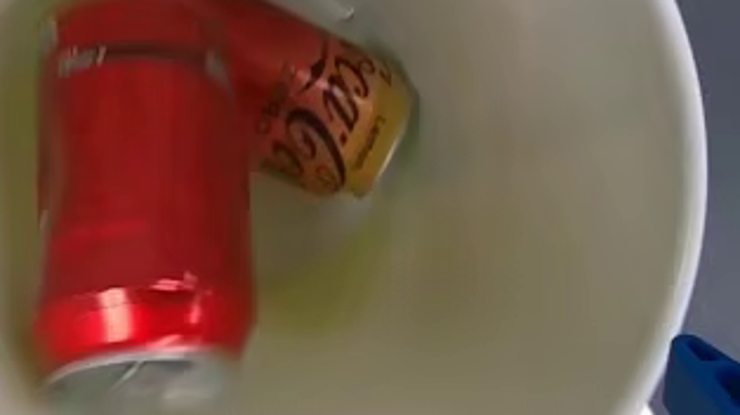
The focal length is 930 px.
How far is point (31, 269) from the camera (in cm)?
30.7
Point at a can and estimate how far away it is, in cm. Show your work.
Pixel: (144, 147)
Endpoints: (39, 193), (249, 199)
Span in the image = √((249 − 39)² + (199 − 193)²) = 210 px
Physical span ≈ 6.7 cm
Distance from the camera = focal length × physical span ÷ span in the image = 930 × 6.7 ÷ 210 = 29.7 cm
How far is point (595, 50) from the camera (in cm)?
24.6
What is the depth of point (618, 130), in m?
0.24
